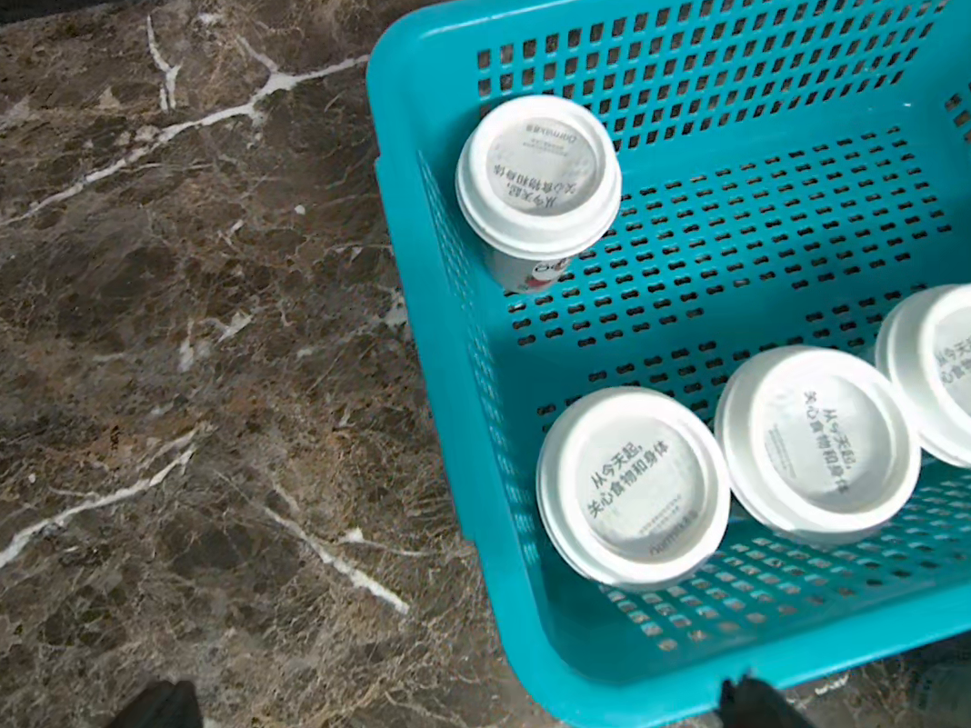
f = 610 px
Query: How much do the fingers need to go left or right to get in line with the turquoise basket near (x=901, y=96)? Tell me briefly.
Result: Taken left-right from the claw, the turquoise basket near (x=901, y=96) is located 259 mm right.
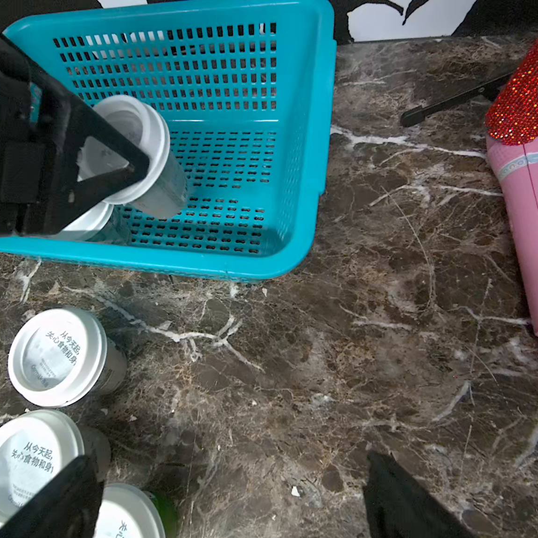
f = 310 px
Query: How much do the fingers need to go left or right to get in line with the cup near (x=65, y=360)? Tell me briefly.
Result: Taken left-right from the claw, the cup near (x=65, y=360) is located 127 mm left.
